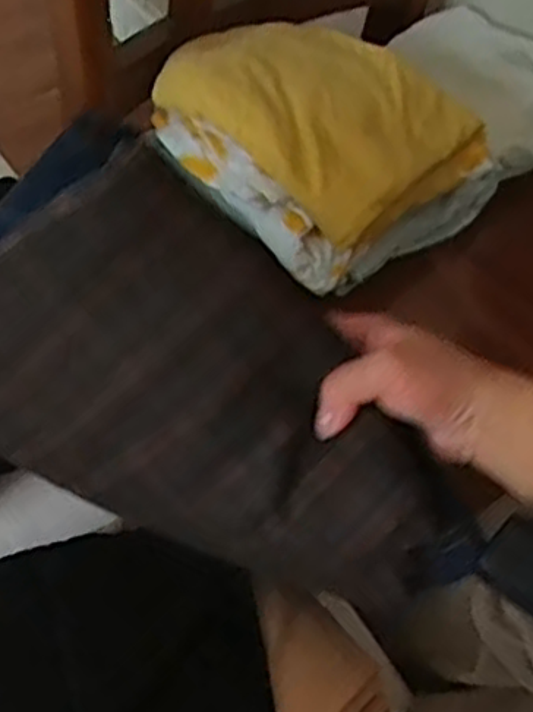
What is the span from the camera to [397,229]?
73.0 cm

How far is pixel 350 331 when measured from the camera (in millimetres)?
447

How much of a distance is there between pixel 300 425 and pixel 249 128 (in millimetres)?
343

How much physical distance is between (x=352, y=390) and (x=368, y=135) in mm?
354

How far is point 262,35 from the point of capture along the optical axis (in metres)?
0.74

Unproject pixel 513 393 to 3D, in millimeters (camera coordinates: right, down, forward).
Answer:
(115, 17, 413)

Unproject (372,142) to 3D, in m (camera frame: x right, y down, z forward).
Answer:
(0.084, -0.170, 0.704)

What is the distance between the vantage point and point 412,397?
0.42m

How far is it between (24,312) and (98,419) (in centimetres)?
6.5

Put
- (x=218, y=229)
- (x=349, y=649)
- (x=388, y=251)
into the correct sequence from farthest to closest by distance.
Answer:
(x=388, y=251)
(x=349, y=649)
(x=218, y=229)

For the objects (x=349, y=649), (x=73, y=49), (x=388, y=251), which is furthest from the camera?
(x=388, y=251)

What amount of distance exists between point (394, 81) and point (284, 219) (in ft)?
0.50

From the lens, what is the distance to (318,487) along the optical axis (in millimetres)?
421

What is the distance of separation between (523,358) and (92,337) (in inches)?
15.64

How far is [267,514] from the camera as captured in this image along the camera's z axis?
42.7cm

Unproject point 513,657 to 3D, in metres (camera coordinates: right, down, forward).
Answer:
(0.139, 0.170, 0.501)

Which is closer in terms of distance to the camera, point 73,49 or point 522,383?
point 522,383

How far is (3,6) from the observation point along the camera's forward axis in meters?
1.43

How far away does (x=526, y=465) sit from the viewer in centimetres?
41.5

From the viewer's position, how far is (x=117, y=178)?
0.36 metres

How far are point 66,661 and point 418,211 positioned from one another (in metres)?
0.47

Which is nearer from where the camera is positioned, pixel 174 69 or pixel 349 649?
pixel 349 649

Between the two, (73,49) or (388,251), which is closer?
(73,49)
